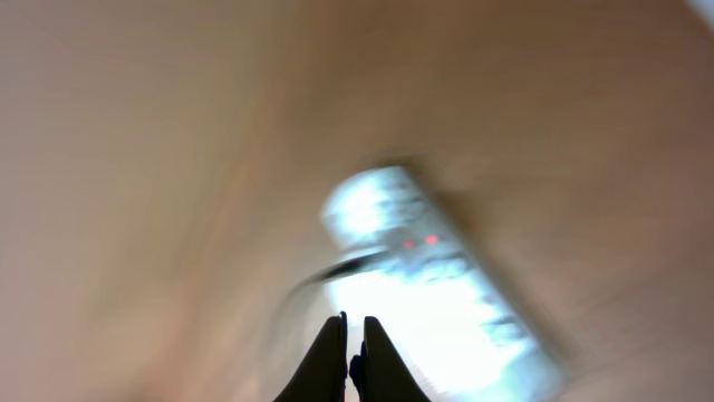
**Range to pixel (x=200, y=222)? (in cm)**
54.9

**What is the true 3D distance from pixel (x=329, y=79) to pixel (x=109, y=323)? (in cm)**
62.4

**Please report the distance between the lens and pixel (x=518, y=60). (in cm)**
22.6

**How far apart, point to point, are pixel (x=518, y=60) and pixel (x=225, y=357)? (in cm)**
52.3

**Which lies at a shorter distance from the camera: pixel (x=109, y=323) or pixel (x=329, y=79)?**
pixel (x=329, y=79)

